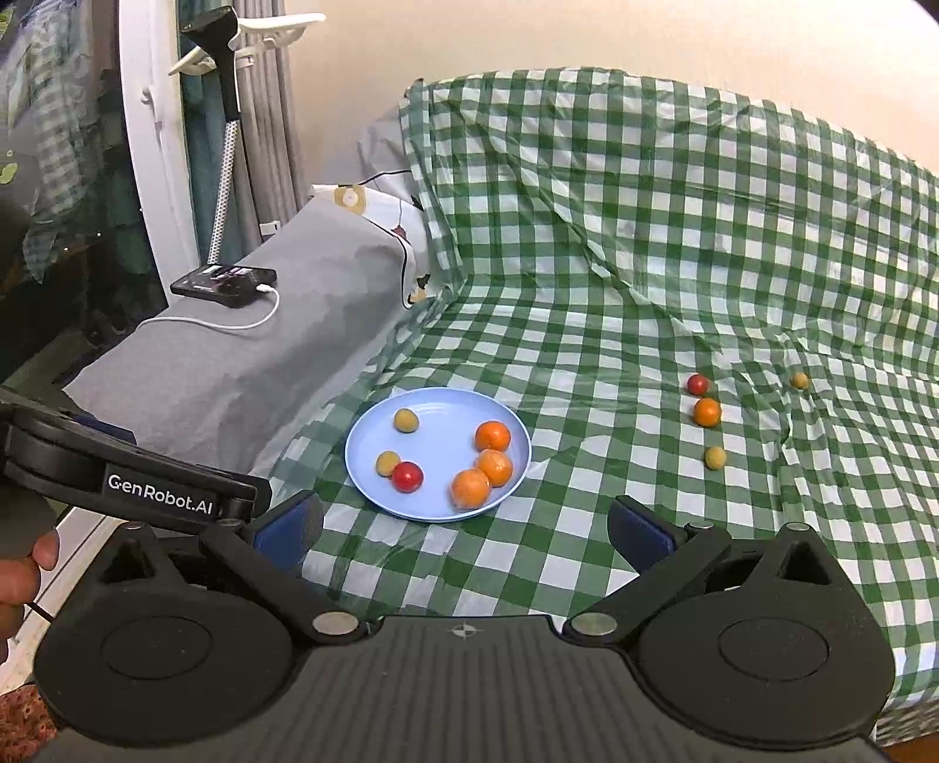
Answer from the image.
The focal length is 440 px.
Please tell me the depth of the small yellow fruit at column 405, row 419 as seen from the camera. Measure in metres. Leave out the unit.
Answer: 0.498
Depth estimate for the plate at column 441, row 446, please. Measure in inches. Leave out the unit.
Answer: 19.3
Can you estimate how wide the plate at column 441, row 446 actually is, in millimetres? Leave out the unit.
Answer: 196
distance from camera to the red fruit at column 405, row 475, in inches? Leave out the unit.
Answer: 16.9
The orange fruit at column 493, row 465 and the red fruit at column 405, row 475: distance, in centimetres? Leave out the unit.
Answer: 8.8
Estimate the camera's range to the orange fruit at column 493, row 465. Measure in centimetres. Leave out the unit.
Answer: 43.6
